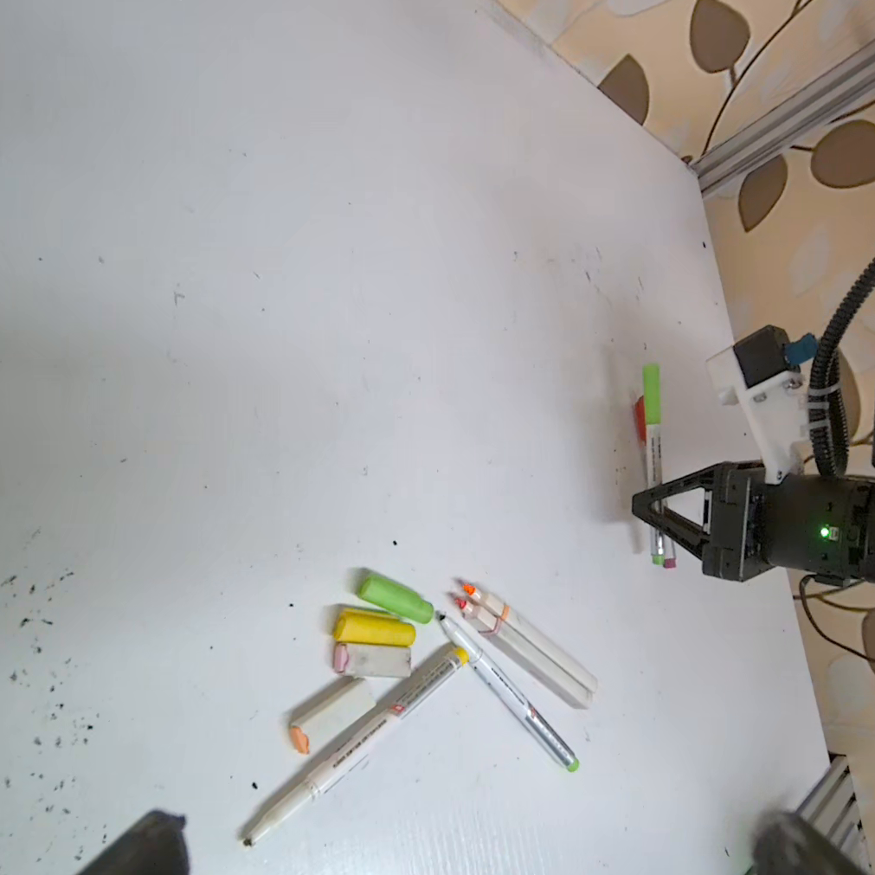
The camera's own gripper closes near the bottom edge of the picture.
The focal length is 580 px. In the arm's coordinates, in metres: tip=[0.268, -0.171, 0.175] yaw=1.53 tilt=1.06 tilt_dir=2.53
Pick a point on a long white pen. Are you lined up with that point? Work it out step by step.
Long white pen: at (485, 665)
Where the gripper would land if it went straight down: (146, 799)
Error right in the image ≈ 0.159 m
Error up in the image ≈ 0.055 m
Image right, in the arm's axes = (cos(yaw), sin(yaw)) = (cos(1.53), sin(1.53)) = (0.041, 0.999)
Image up, in the arm's axes = (-sin(yaw), cos(yaw)) = (-0.999, 0.041)
Move = error right · image right + error up · image up = 0.159 · (0.041, 0.999) + 0.055 · (-0.999, 0.041) = (-0.048, 0.161) m
Target = tip + move = (0.268, -0.171) + (-0.048, 0.161) = (0.220, -0.010) m
Length of the move = √((-0.048)² + 0.161²) = 0.168 m
Lined up (within 0.02 m)? 0.168 ≥ 0.02, so no
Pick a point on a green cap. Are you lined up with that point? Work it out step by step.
Green cap: at (386, 594)
Where the gripper would land if it went straight down: (146, 799)
Error right in the image ≈ 0.089 m
Error up in the image ≈ 0.081 m
Image right, in the arm's axes = (cos(yaw), sin(yaw)) = (cos(1.53), sin(1.53)) = (0.041, 0.999)
Image up, in the arm's axes = (-sin(yaw), cos(yaw)) = (-0.999, 0.041)
Move = error right · image right + error up · image up = 0.089 · (0.041, 0.999) + 0.081 · (-0.999, 0.041) = (-0.077, 0.092) m
Target = tip + move = (0.268, -0.171) + (-0.077, 0.092) = (0.191, -0.079) m
Length of the move = √((-0.077)² + 0.092²) = 0.120 m
Lined up (within 0.02 m)? 0.120 ≥ 0.02, so no
